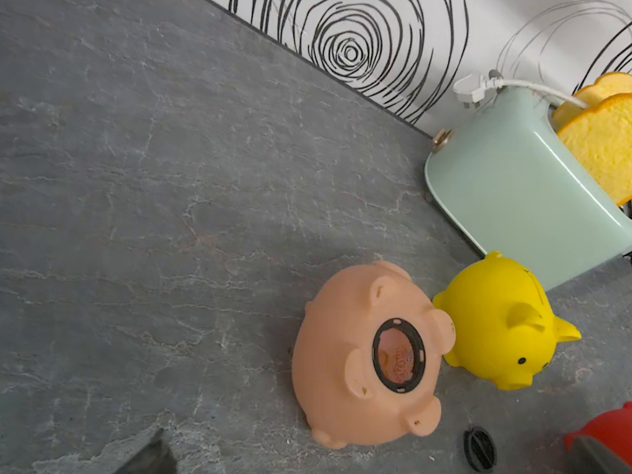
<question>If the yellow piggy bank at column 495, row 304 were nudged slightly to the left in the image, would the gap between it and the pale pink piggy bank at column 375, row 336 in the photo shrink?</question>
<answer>yes</answer>
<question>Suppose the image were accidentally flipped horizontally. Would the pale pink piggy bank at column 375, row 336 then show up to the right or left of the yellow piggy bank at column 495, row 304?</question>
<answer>right</answer>
